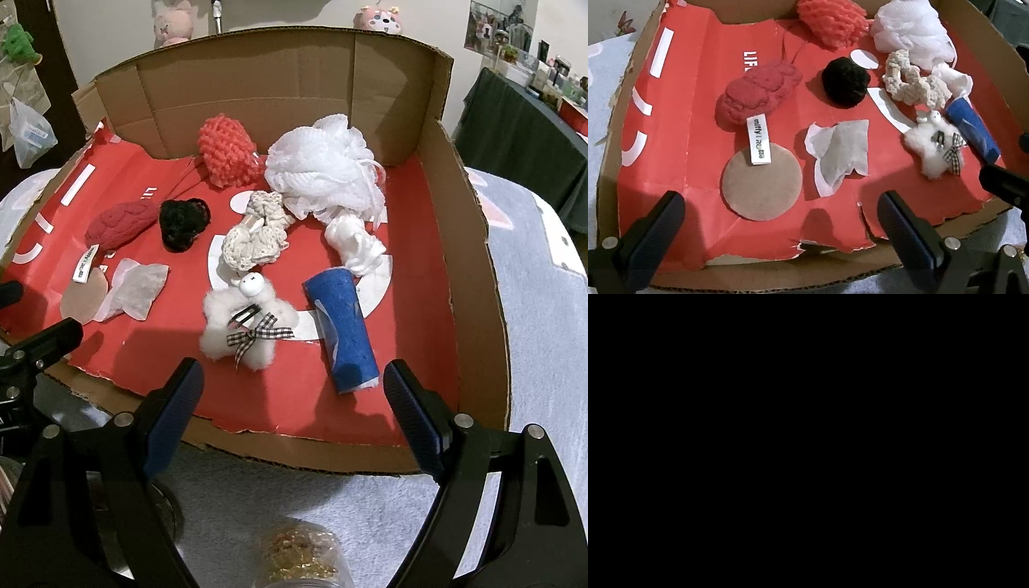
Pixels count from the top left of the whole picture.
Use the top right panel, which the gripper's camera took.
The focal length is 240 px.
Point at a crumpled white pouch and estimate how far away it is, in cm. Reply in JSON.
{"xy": [840, 155], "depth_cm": 15.6}
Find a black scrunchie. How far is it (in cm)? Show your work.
Position in the image: (845, 83)
Edges: (823, 68), (864, 97)
Size in the image = √((864 - 823)² + (97 - 68)²) = 50 px
Physical size ≈ 4.0 cm
Depth = focal length × physical size / size in the image = 240 × 4.0 / 50 = 19.2 cm
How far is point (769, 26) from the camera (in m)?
0.26
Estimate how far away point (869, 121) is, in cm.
19.0
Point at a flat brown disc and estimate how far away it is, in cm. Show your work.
Position in the image: (762, 184)
Edges: (720, 191), (802, 175)
Size in the image = √((802 - 720)² + (191 - 175)²) = 84 px
Physical size ≈ 5.6 cm
Depth = focal length × physical size / size in the image = 240 × 5.6 / 84 = 16.0 cm
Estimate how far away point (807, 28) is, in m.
0.26
